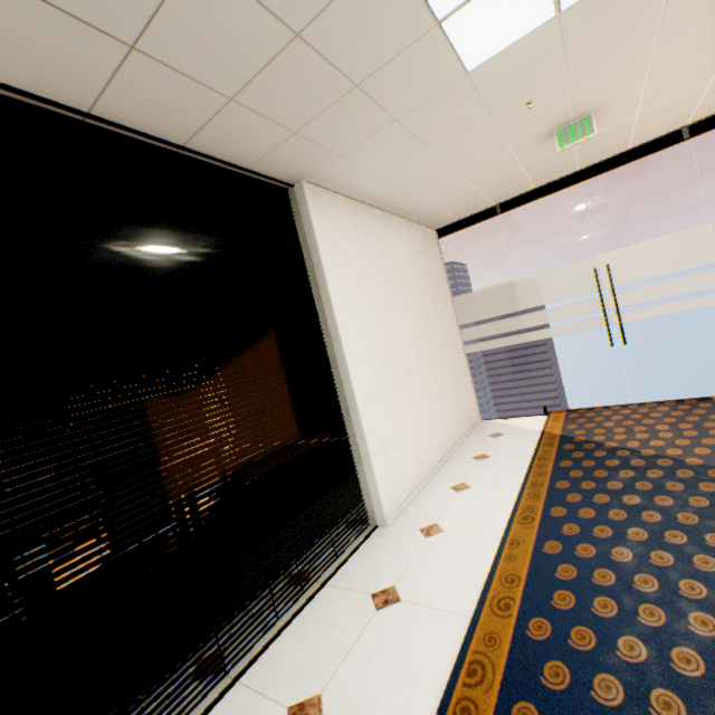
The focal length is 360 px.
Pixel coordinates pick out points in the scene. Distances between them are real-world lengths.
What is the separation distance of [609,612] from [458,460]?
2395 mm

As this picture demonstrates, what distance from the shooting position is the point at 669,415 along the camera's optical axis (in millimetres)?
3910

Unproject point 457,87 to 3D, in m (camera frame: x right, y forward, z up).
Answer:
(0.64, 2.29, 1.73)

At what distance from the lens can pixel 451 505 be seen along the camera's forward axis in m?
3.14

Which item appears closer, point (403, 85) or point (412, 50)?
point (412, 50)

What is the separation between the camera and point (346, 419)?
311cm

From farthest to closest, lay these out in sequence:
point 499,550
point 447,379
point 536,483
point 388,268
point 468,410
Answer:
point 468,410 → point 447,379 → point 388,268 → point 536,483 → point 499,550

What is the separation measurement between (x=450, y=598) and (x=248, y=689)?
116 centimetres

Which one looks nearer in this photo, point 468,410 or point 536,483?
point 536,483

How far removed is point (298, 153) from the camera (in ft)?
8.47

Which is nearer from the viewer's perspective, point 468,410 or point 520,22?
point 520,22

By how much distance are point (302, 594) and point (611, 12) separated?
3963mm

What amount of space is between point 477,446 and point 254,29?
4.30 m

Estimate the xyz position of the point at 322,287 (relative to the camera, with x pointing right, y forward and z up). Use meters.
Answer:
(-0.30, 3.03, 0.59)

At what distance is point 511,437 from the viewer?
14.6ft

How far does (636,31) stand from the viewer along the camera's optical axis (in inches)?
85.9

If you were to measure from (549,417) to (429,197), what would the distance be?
10.7ft

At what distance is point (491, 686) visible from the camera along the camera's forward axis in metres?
1.52

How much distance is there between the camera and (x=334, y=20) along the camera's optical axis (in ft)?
5.32

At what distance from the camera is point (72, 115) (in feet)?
5.84

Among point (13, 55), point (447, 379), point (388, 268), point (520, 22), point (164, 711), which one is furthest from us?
point (447, 379)

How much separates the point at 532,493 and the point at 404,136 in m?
3.03

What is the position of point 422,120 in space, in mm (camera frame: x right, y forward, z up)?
(466, 2547, 1691)
